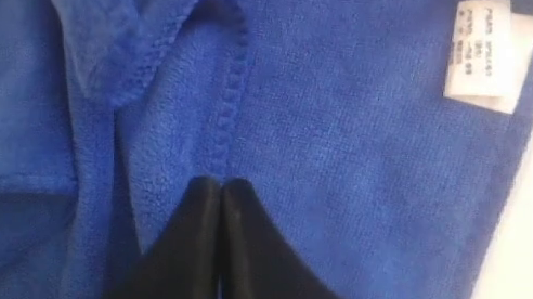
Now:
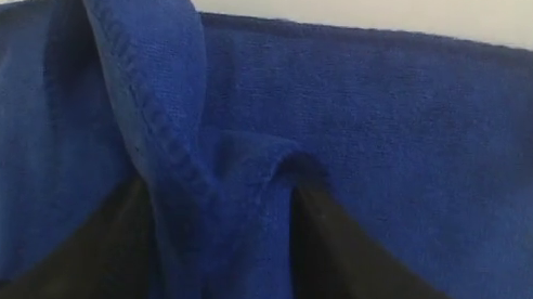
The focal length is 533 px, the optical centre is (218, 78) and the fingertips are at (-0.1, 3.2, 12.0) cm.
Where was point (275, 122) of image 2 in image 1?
out of view
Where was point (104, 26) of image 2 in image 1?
out of view
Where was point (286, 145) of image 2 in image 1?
out of view
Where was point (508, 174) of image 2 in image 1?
[416, 16]
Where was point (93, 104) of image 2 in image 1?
out of view
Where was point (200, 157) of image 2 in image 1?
out of view
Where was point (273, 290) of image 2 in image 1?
[185, 128]
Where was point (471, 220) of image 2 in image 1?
[375, 59]
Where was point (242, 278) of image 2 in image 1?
[155, 117]
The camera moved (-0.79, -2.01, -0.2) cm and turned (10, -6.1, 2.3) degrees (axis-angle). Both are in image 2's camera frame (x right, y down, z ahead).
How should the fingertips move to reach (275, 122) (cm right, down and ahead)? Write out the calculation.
Match in image 1: out of view, so can't triangulate
Estimated depth ≈ 18.5 cm
Right of the camera = (x - centre x) · depth / focal length = (275 - 218) · 18.5 / 533 = 2.0 cm
Down from the camera = (y - centre y) · depth / focal length = (122 - 78) · 18.5 / 533 = 1.5 cm
From the fingertips = (right, down, depth) - fingertips = (2.0, 1.5, 18.5) - (-0.1, 3.2, 12.0) = (2.1, -1.7, 6.5) cm
Between the fingers? no
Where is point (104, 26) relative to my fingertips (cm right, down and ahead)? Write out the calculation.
Match in image 1: out of view, so can't triangulate
Estimated depth ≈ 12.6 cm
Right of the camera = (x - centre x) · depth / focal length = (104 - 218) · 12.6 / 533 = -2.7 cm
Down from the camera = (y - centre y) · depth / focal length = (26 - 78) · 12.6 / 533 = -1.2 cm
From the fingertips = (right, down, depth) - fingertips = (-2.7, -1.2, 12.6) - (-0.1, 3.2, 12.0) = (-2.6, -4.4, 0.6) cm
Between the fingers? no
